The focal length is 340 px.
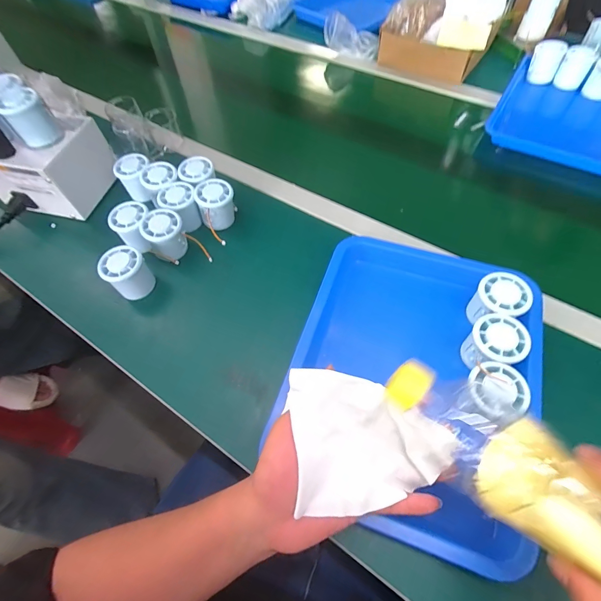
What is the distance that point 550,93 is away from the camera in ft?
2.384

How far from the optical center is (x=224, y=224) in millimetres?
540

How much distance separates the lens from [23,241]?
560 millimetres

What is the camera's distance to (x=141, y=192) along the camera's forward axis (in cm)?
57.4

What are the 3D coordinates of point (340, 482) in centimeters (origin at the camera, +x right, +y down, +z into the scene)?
(3.5, 15.6, 29.3)

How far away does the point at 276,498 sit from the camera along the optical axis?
272 millimetres

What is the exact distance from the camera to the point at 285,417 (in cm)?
28.9

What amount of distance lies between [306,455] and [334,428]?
32mm

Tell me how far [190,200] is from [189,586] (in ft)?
1.502

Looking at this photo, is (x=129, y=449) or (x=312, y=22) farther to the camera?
(x=129, y=449)

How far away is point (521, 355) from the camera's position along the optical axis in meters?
0.362

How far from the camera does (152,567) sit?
285 millimetres

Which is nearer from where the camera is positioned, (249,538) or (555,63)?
(249,538)

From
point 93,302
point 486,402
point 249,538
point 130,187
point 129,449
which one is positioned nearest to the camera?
point 249,538

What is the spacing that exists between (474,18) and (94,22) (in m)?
2.049

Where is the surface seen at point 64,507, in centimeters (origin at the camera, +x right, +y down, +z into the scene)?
(-53.0, 46.5, 77.0)

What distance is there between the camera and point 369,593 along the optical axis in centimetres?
38.0

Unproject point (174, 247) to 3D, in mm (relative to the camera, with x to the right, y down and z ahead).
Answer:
(-185, -77, 502)

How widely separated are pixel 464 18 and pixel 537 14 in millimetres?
164

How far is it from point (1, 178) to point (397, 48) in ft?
2.657

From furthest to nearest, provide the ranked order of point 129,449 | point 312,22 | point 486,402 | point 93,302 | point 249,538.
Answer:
point 129,449 > point 312,22 > point 93,302 > point 486,402 > point 249,538

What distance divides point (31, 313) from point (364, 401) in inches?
34.15
